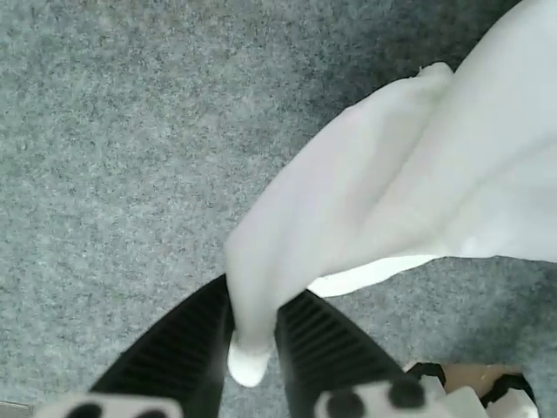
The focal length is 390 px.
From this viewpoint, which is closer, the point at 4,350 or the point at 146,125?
the point at 146,125

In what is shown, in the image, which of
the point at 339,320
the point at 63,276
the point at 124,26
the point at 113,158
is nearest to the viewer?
the point at 339,320

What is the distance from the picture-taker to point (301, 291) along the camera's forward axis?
0.123 metres

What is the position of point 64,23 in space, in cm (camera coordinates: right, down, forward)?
(-10.3, -9.0, 19.0)

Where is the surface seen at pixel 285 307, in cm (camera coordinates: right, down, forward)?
(0.2, 2.9, 11.4)

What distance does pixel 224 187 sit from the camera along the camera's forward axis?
213 millimetres

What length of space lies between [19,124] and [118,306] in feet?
0.380

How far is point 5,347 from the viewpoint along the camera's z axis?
0.830 feet

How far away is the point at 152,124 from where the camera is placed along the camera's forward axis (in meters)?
0.204

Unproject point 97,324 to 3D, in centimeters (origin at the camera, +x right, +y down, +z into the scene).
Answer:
(-11.2, 7.1, 24.5)

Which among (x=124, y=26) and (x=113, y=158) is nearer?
(x=124, y=26)

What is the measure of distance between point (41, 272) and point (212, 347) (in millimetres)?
187

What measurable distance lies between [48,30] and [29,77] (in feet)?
0.085

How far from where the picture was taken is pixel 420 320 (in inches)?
9.12

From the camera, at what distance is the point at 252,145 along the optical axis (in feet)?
0.674

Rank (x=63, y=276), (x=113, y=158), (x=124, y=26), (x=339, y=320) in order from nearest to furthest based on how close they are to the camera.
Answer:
(x=339, y=320) → (x=124, y=26) → (x=113, y=158) → (x=63, y=276)

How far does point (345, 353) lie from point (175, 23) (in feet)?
0.553

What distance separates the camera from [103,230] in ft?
0.737

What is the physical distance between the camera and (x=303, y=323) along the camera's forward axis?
10.4 centimetres

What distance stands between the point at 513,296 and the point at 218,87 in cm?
20.3

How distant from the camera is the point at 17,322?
247 millimetres

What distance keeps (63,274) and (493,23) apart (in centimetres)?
26.5

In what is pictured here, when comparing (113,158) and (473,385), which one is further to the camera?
(473,385)
